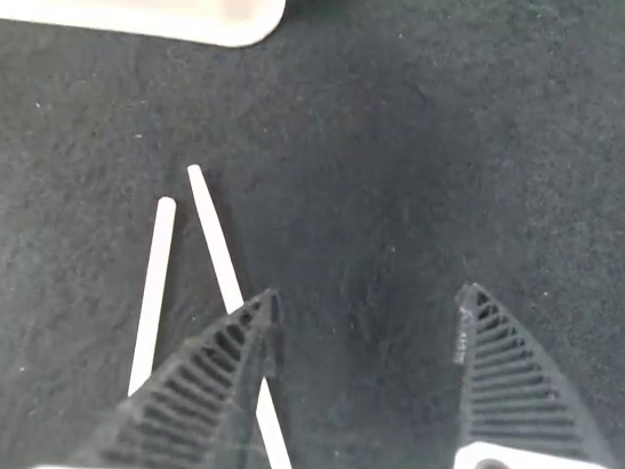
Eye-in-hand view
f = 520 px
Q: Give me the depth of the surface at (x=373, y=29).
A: 18.9 centimeters
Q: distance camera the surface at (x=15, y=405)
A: 16.3 centimeters
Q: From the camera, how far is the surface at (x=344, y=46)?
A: 18.7 centimeters
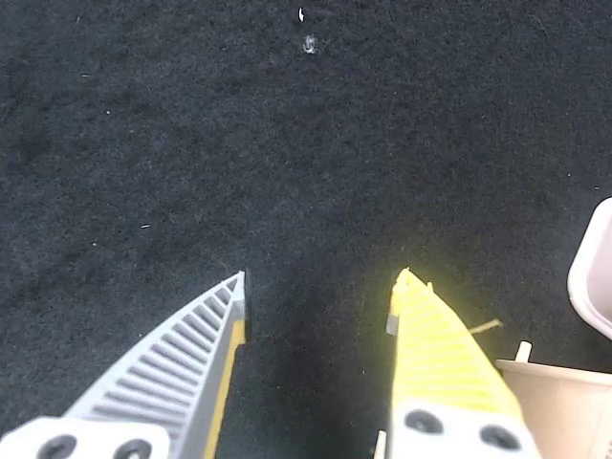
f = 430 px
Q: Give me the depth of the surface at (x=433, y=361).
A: 9.5 centimeters
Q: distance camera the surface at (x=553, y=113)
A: 23.1 centimeters
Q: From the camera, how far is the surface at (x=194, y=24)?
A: 20.0 centimeters
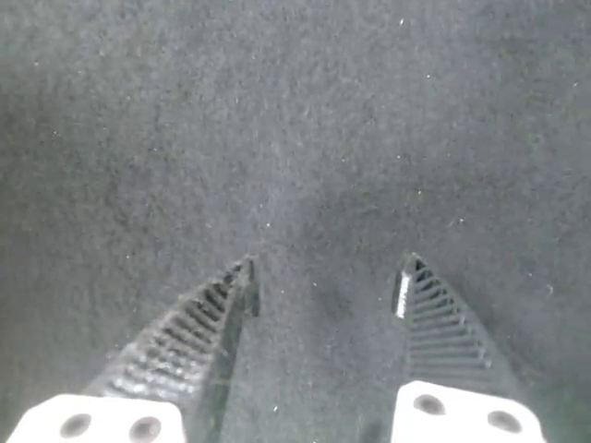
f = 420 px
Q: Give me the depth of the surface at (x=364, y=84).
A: 14.7 centimeters
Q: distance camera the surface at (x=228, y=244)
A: 15.0 centimeters
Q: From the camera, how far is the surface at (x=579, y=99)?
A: 14.2 centimeters
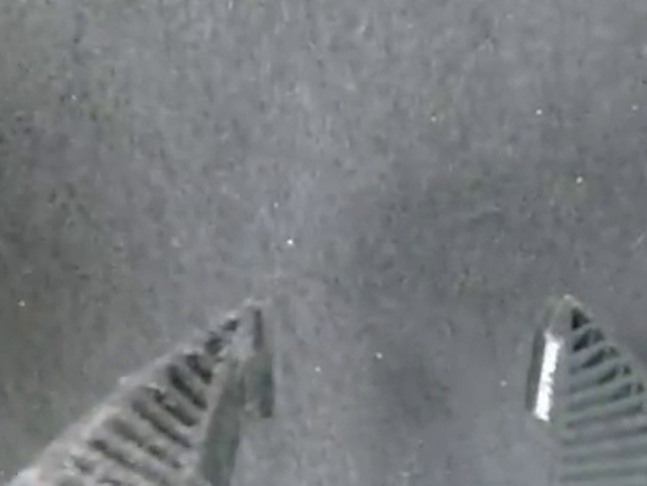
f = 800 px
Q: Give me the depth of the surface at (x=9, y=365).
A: 15.4 centimeters
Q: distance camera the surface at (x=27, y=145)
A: 15.3 centimeters
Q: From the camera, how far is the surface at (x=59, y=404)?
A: 15.4 centimeters
